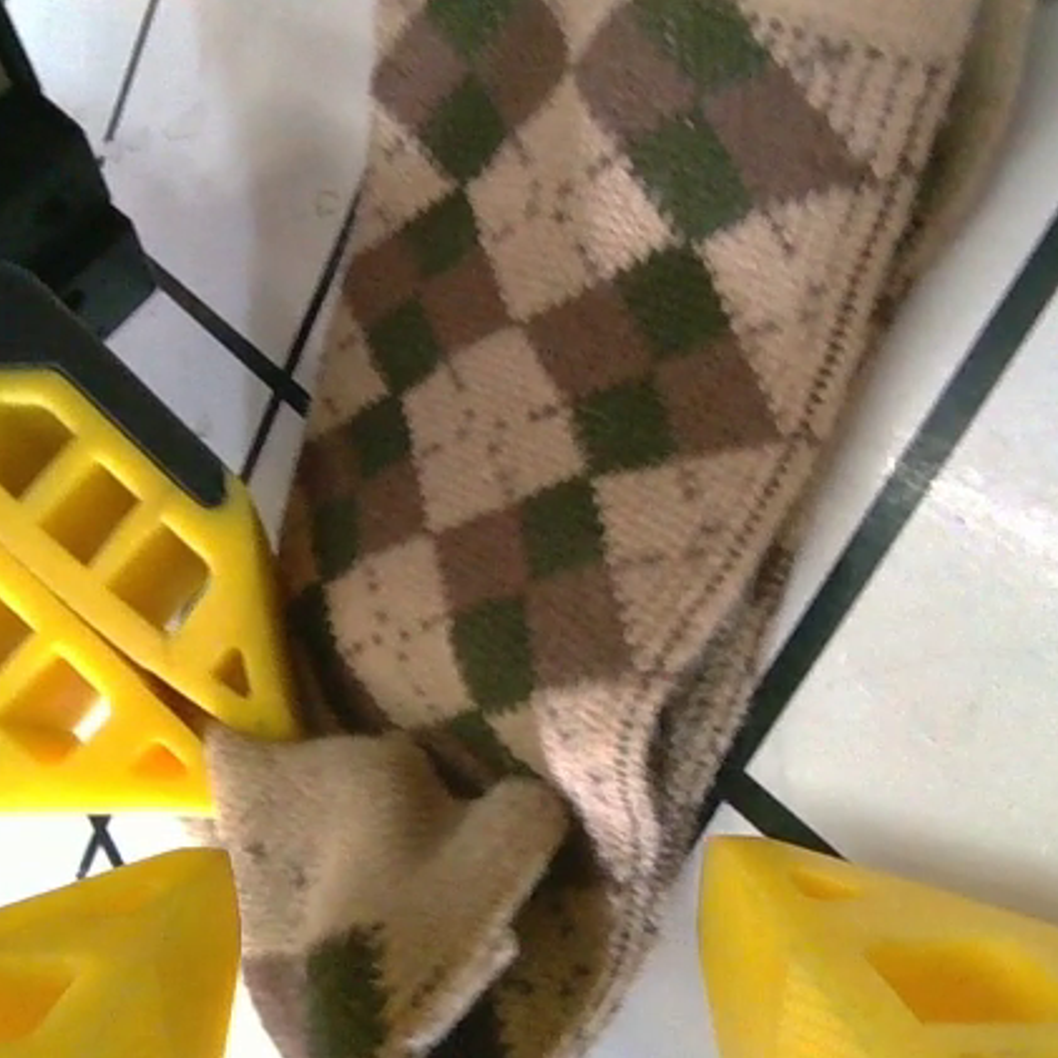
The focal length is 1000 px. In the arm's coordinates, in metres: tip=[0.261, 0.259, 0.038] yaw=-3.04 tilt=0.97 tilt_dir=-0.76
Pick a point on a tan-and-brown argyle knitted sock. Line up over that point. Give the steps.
Tan-and-brown argyle knitted sock: pixel (652, 192)
Where the gripper would land: (507, 889)
Offset right in the image ≈ 0.016 m
Offset up in the image ≈ 0.072 m
Image right, in the arm's axes = (cos(yaw), sin(yaw)) = (cos(-3.04), sin(-3.04)) = (-0.995, -0.101)
Image up, in the arm's axes = (-sin(yaw), cos(yaw)) = (0.101, -0.995)
Move = offset right × image right + offset up × image up = 0.016 × (-0.995, -0.101) + 0.072 × (0.101, -0.995) = (-0.009, -0.073) m
Target = tip + move = (0.261, 0.259) + (-0.009, -0.073) = (0.252, 0.186) m
Length of the move = √((-0.009)² + (-0.073)²) = 0.074 m
Lined up before the move (within 0.02 m)? 0.074 ≥ 0.02, so no
